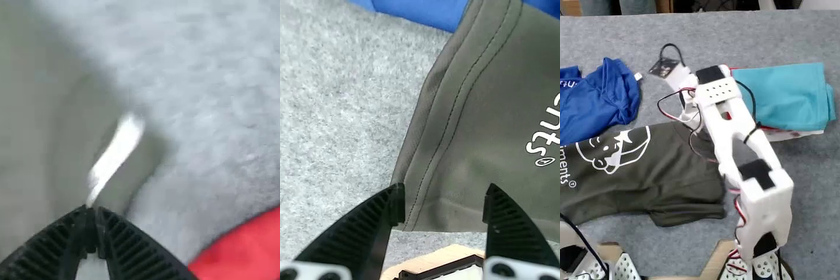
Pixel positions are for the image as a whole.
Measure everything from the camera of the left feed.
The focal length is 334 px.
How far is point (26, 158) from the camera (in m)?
0.159
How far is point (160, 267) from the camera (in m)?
0.100
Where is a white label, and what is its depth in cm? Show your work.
Location: (116, 156)
Edge pixels: (100, 154), (120, 166)
Apparent span = sqrt((120 - 100)^2 + (166 - 154)^2) = 23 px
True span: about 1.2 cm
Depth = focal length * true span / apparent span = 334 * 1.2 / 23 = 17.4 cm
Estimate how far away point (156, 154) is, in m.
0.165
